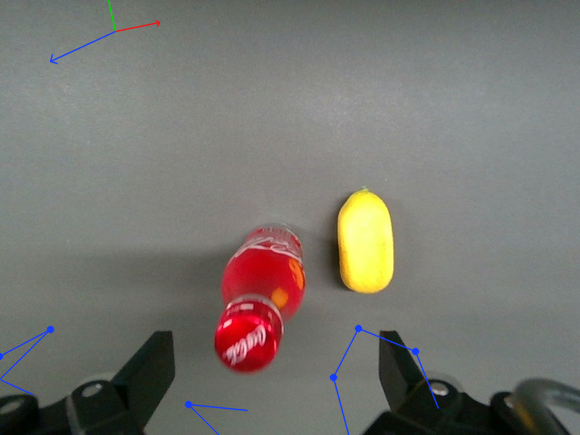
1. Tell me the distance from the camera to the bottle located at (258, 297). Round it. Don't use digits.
Sixteen centimetres
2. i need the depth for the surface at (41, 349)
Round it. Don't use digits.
Thirty-three centimetres
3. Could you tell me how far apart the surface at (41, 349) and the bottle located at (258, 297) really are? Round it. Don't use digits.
Thirty centimetres
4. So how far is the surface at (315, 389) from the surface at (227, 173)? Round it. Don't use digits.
Twenty-two centimetres
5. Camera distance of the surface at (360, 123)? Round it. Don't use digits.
Thirty-one centimetres
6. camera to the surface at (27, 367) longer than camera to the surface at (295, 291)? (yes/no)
Yes
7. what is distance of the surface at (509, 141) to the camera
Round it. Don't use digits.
Thirty-two centimetres
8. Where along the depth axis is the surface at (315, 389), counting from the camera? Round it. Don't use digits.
Thirty-four centimetres
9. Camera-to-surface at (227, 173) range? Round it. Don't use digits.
Thirty-two centimetres
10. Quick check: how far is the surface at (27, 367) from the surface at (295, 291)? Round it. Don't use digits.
Thirty-one centimetres
